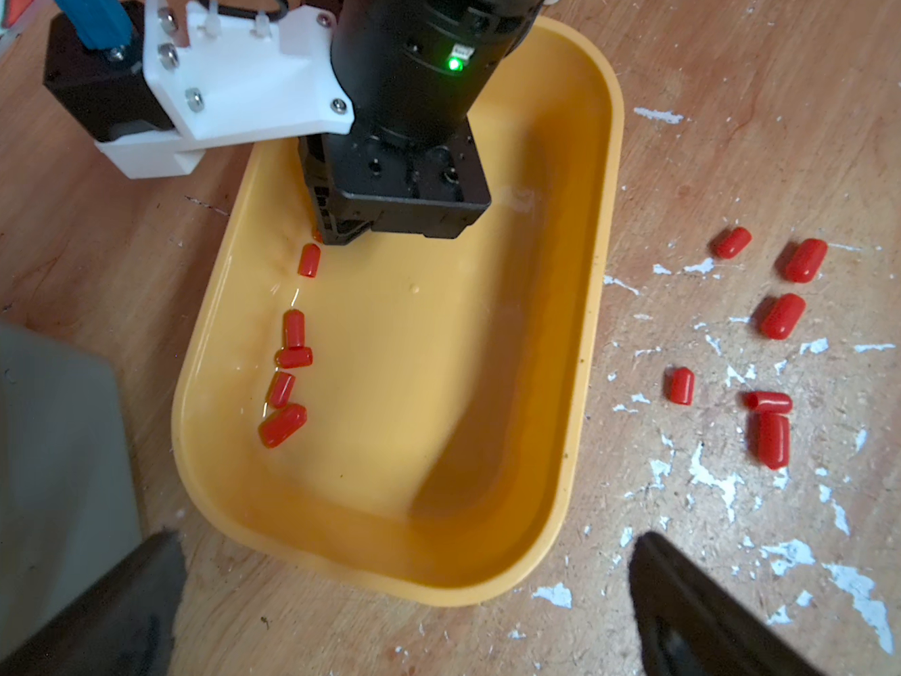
gripper pushed 0.14 m where it points... still short of the storage box at (582, 358)? -> No
Relative to my gripper, is the storage box at (582, 358) on the left or the right? -> right
Is the gripper currently to the right of the screw protection sleeves at (294, 358), so that it must move left? -> Yes
